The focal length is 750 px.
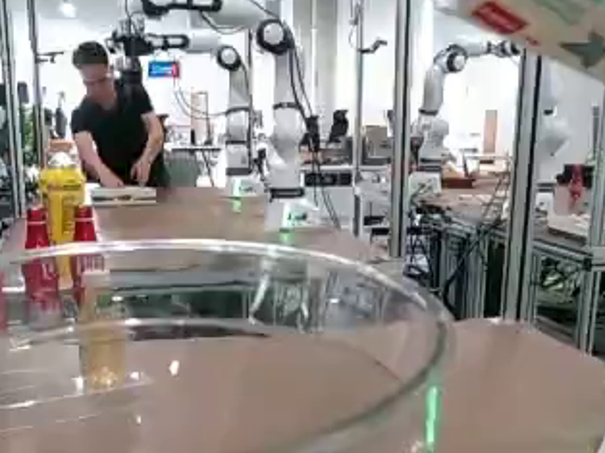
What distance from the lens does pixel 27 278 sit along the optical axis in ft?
0.65

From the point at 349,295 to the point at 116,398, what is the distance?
65 millimetres

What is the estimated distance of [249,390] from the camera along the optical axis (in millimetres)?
189

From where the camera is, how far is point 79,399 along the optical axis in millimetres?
182

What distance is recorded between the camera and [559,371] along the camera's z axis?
122.0 cm

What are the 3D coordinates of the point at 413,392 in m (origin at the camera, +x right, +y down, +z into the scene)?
(0.018, 0.027, 0.122)

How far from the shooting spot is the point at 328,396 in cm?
17.6

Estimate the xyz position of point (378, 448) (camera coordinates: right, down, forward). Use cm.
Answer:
(1.2, 3.4, 11.3)

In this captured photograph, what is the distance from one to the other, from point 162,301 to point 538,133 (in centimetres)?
159.5

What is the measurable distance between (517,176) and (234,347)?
158.8cm

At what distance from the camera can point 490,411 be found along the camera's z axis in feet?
3.41

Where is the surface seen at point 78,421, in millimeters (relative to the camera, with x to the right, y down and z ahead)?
(-55, 47, 175)

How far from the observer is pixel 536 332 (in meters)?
1.44

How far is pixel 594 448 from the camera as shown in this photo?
0.93m

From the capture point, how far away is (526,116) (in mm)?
1685

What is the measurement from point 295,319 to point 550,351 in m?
1.21
